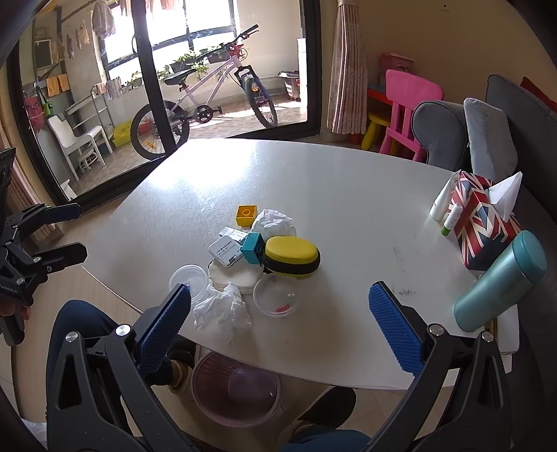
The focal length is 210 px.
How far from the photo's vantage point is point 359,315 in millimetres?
245

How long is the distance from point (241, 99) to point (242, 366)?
293.2 centimetres

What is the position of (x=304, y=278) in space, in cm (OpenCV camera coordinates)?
(3.5, 7.3, 29.0)

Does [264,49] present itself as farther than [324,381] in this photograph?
Yes

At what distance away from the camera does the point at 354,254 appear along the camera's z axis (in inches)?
12.21

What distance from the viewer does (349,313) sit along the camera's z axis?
0.816 feet

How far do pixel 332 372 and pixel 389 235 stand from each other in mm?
237

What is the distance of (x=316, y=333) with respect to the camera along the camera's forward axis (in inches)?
9.26

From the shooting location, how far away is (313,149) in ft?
1.77

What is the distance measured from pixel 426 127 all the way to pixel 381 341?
0.67m

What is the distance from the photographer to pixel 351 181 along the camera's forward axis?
0.43 meters

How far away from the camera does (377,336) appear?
0.728 feet

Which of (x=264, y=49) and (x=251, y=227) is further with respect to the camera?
(x=264, y=49)

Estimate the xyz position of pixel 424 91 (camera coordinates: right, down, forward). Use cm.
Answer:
(69.0, -63.7, 68.6)

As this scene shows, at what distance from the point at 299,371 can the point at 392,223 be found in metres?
0.29

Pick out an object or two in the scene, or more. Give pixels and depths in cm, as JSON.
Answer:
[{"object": "yellow case", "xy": [292, 256], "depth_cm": 26.1}, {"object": "bin", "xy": [237, 393], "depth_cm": 48.6}]

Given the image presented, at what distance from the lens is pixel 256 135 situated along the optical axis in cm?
147.1
